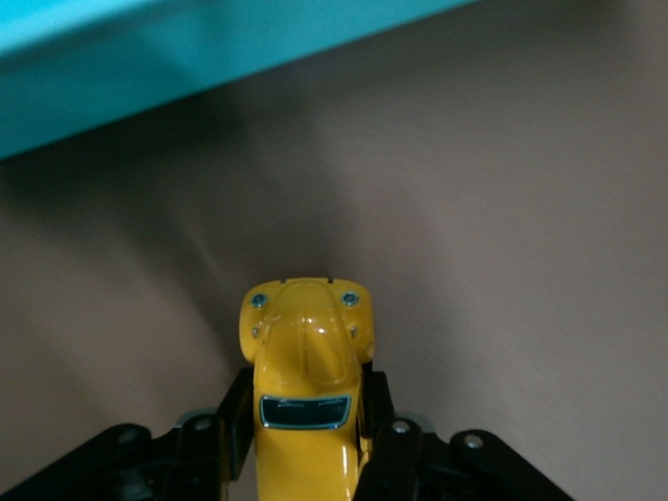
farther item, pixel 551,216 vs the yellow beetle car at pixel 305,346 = Pixel 551,216.
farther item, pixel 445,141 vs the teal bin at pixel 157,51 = Pixel 445,141.
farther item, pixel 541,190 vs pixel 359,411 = Pixel 541,190.
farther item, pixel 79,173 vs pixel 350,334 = Pixel 79,173.
